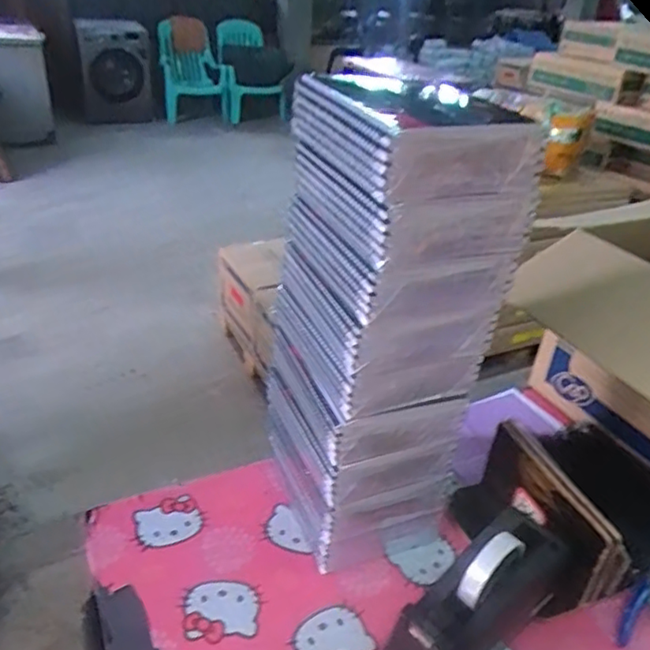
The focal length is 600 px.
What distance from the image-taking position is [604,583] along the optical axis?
2.224 ft

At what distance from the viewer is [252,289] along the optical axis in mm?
2445

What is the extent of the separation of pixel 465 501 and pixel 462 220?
0.466 metres

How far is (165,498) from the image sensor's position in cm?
78.3

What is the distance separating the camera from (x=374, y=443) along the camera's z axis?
0.631 metres

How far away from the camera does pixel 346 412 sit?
599 millimetres

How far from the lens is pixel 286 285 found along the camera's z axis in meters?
0.716

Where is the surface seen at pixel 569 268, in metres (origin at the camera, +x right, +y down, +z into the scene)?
(0.348, -0.080, 0.859)

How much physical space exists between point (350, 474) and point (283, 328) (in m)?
0.195

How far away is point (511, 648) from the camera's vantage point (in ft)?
2.103

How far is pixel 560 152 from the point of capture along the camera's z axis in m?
2.536

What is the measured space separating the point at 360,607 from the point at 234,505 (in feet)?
0.681

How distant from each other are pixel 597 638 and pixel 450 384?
32.9cm

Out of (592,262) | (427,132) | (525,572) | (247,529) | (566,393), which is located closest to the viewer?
(427,132)

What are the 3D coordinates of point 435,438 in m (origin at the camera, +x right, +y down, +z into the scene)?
(0.121, 0.125, 0.664)

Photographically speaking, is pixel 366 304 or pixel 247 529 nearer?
pixel 366 304

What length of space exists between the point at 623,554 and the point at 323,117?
56.2cm

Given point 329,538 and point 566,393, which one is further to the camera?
point 566,393

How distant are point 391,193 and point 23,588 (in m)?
1.658

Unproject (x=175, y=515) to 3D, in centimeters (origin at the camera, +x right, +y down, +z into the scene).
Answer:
(-19.0, 24.2, 76.7)

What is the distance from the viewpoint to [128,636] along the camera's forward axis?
2.044 feet

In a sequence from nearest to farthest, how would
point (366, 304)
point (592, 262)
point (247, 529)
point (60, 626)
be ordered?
point (366, 304) < point (247, 529) < point (592, 262) < point (60, 626)

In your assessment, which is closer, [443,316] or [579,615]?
[443,316]
